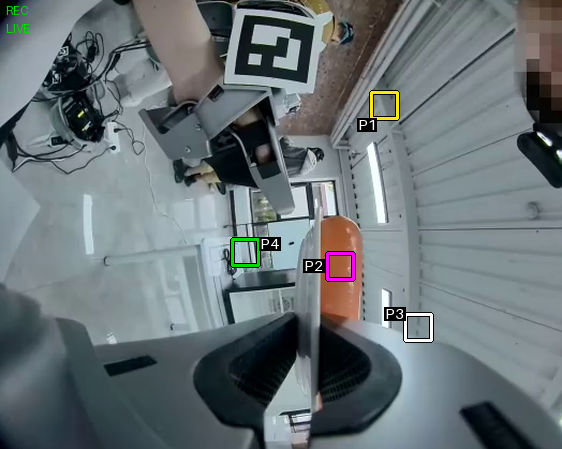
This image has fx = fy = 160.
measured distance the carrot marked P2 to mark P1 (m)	2.81
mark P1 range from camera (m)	1.77
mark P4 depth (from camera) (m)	3.48
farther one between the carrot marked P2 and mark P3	mark P3
